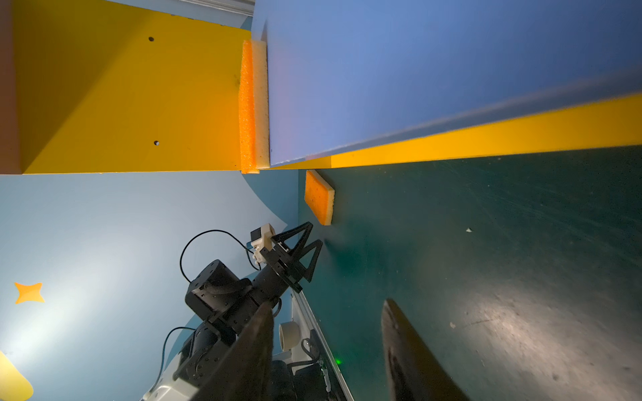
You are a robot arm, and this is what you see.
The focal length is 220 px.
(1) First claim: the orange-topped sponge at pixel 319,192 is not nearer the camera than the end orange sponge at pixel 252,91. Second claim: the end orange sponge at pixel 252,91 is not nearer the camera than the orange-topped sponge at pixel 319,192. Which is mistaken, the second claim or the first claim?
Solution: The second claim.
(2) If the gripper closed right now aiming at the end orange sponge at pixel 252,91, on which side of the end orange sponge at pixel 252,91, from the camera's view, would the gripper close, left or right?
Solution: Right.
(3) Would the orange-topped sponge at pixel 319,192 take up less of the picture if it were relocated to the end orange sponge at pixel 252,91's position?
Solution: No.
